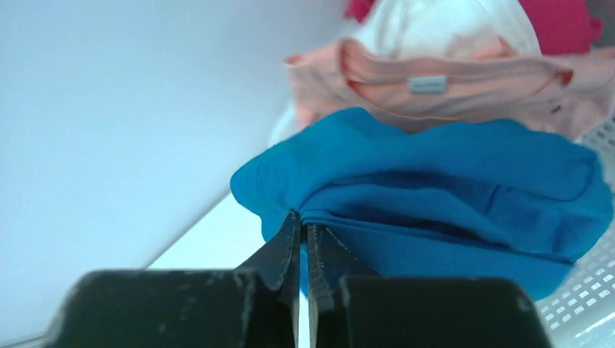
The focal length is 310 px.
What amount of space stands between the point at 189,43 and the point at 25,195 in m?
0.283

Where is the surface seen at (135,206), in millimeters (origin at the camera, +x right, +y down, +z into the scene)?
(-279, 47, 502)

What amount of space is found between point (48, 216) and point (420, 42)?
0.508 metres

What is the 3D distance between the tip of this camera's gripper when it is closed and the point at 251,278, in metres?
0.116

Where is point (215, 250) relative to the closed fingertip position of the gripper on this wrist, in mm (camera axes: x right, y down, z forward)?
(-178, 124, 453)

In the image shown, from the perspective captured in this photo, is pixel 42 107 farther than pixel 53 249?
No

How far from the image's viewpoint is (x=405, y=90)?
0.805ft

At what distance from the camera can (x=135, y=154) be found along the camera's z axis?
1.311ft

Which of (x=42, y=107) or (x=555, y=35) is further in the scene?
(x=42, y=107)

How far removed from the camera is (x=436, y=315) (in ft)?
0.100

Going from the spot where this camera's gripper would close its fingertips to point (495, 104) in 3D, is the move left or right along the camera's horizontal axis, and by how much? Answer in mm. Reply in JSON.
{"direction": "right", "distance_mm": 144}

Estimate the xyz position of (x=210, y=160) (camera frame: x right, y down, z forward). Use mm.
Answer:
(-151, -25, 486)

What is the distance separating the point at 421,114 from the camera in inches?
10.06

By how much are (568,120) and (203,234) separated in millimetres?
586

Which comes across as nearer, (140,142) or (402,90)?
(402,90)

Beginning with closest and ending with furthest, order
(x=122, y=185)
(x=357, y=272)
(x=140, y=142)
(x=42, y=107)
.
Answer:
(x=357, y=272)
(x=42, y=107)
(x=140, y=142)
(x=122, y=185)

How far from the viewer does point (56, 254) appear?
20.49 inches

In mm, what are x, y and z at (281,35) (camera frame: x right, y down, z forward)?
(-28, -153, 337)

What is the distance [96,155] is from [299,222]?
0.355m

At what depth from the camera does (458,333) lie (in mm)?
29

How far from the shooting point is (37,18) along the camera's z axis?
230 mm

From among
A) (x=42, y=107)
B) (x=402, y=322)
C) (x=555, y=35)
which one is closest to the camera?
(x=402, y=322)

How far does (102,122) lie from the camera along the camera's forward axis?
0.334 m

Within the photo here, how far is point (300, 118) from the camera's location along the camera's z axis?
299 mm

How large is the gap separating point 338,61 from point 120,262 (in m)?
0.653

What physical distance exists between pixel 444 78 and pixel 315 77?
0.097m

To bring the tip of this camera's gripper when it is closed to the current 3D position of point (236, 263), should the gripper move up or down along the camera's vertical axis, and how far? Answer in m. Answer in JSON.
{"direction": "down", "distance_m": 0.139}
